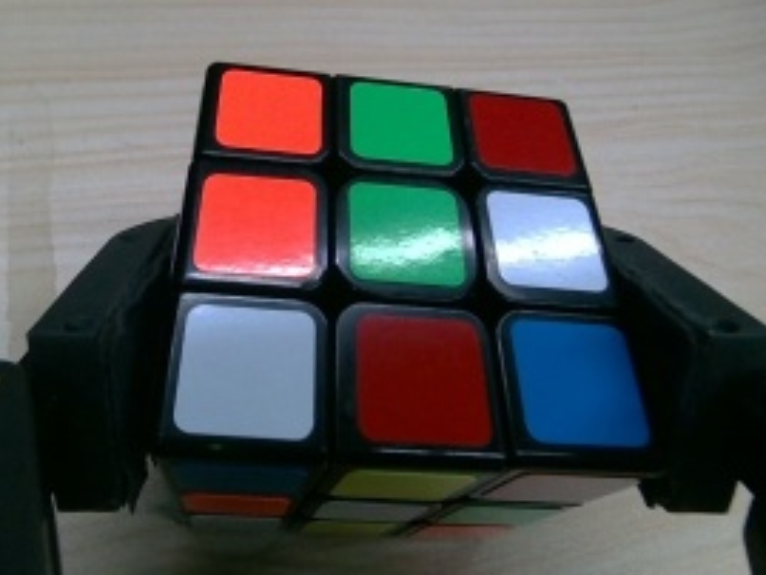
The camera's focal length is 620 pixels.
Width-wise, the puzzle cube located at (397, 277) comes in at 5.5 cm.
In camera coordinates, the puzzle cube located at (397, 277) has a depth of 7.7 cm.
